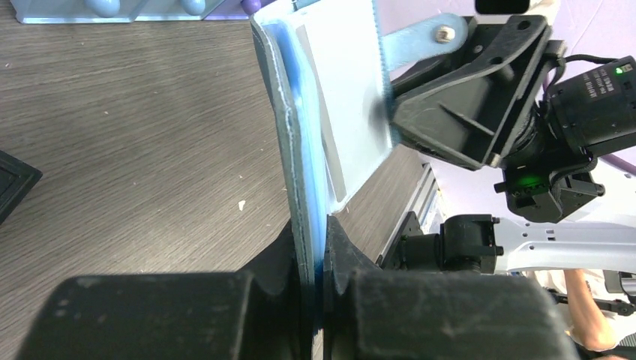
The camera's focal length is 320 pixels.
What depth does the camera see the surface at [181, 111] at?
roughly 27.5 centimetres
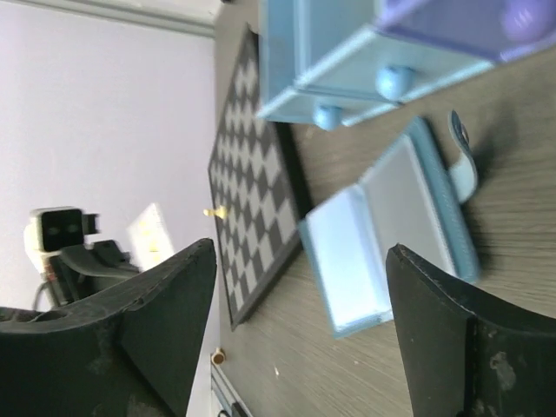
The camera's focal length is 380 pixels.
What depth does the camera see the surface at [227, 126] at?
roughly 59.5 centimetres
